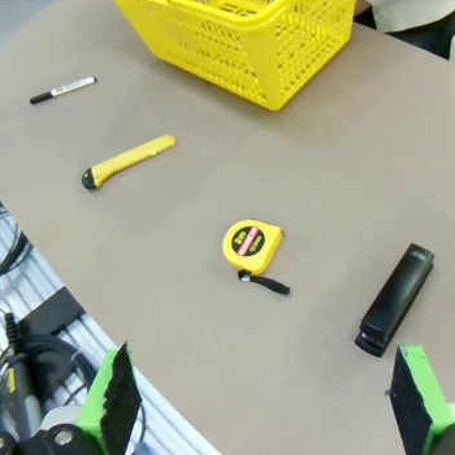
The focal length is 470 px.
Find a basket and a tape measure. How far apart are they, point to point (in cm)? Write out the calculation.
Basket: pixel (286, 4), depth ≈ 48.0 cm
Tape measure: pixel (251, 241), depth ≈ 53.0 cm
Gap across the image ≈ 26.1 cm
Depth gap = 53.0 − 48.0 = 5.0 cm
Straight-line distance = √(gap across the image² + depth gap²) = √(26.1² + 5.0²) = 26.6 cm
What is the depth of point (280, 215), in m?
0.564
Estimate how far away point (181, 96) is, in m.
0.706
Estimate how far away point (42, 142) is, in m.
0.727
